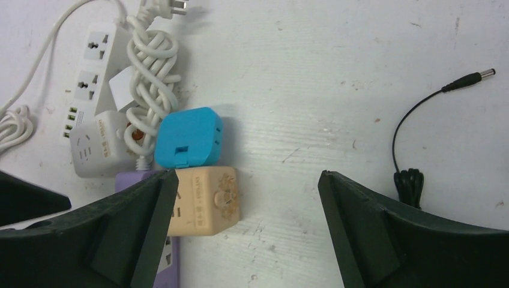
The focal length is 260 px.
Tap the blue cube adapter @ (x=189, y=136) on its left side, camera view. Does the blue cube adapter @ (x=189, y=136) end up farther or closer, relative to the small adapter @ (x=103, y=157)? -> farther
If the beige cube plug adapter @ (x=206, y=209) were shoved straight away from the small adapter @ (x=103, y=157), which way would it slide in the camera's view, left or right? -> right
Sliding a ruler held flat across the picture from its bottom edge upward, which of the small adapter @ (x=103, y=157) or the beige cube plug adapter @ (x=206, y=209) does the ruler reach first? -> the beige cube plug adapter
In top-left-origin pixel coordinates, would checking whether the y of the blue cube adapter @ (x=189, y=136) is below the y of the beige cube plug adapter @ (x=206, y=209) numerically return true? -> yes
